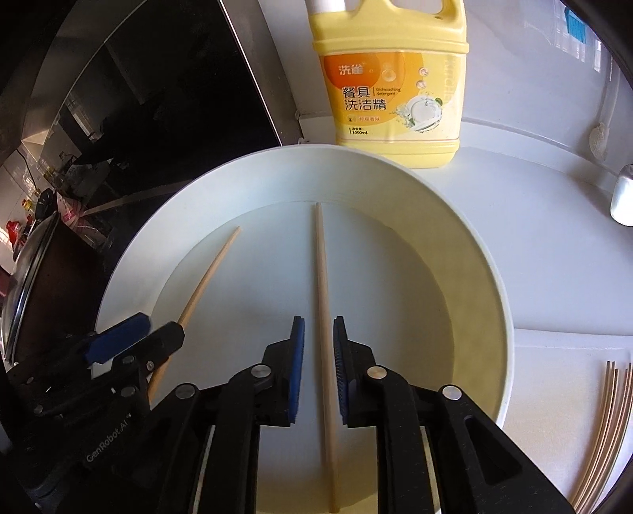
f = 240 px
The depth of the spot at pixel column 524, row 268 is 16.2 centimeters.
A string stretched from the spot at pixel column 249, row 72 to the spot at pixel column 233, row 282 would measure 20.6 centimeters.
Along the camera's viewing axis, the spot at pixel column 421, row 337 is 14.3 centimeters out.
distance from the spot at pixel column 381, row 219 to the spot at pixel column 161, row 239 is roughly 20.1 centimeters
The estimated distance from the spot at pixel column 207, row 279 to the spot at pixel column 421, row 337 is 17.9 centimeters.
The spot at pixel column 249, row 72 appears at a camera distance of 17.4 centimeters.
